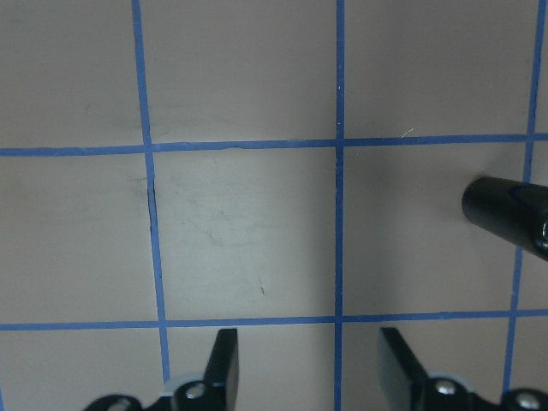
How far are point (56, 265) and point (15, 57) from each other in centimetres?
26.4

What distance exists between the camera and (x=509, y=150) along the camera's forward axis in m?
0.502

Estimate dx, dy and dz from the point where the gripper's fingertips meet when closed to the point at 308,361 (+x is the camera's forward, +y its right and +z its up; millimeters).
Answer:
(392, 31, -161)

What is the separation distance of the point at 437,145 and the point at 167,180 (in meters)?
0.345

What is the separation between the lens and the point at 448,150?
1.645 ft

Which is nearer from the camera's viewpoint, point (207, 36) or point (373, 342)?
point (207, 36)

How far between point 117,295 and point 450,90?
1.656 feet

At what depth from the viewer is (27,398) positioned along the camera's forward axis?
560mm

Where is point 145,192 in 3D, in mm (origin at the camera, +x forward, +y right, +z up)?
(507, -170, 16)

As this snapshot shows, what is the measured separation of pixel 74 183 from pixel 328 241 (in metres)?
0.334

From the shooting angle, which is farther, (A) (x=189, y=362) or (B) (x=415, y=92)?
(A) (x=189, y=362)

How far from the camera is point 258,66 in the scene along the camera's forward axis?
48.0 centimetres

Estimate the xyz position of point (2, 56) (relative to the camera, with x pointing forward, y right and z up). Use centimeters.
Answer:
(47.5, -33.2, 18.0)

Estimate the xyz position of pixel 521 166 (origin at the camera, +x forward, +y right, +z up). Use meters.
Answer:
(0.506, 0.313, 0.049)

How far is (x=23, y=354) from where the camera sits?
54.7cm

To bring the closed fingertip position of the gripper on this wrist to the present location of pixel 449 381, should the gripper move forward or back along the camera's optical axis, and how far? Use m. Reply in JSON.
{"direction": "back", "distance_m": 0.050}

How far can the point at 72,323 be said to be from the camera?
54.0 cm

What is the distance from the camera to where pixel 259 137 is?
0.496 m

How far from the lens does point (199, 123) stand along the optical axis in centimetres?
49.2

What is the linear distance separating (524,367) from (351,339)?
0.252 meters

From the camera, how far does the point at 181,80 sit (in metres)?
0.482

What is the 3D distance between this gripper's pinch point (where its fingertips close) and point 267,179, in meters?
0.358

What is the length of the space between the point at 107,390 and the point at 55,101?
39.8cm

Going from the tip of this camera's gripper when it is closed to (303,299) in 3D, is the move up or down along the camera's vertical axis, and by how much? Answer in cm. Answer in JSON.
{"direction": "down", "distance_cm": 6.9}

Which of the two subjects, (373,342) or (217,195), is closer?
(217,195)
